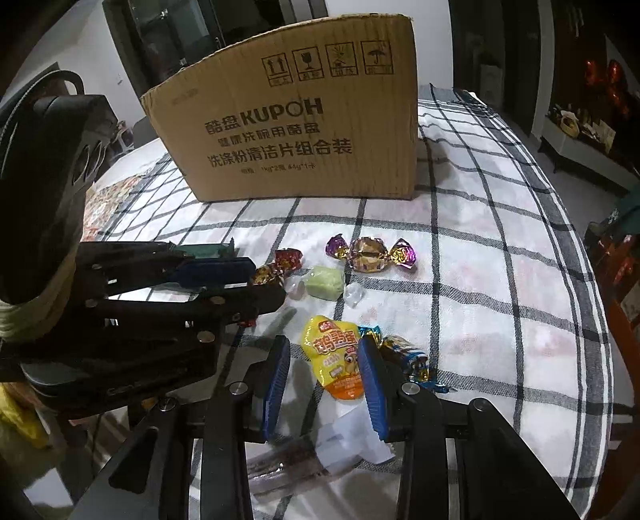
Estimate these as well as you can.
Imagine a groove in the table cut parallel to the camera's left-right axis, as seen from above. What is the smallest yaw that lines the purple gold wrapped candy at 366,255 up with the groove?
Approximately 12°

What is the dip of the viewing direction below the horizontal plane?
Approximately 51°

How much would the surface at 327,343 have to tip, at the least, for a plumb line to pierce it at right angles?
Approximately 6°

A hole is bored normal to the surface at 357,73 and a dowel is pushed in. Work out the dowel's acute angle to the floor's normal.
Approximately 89°

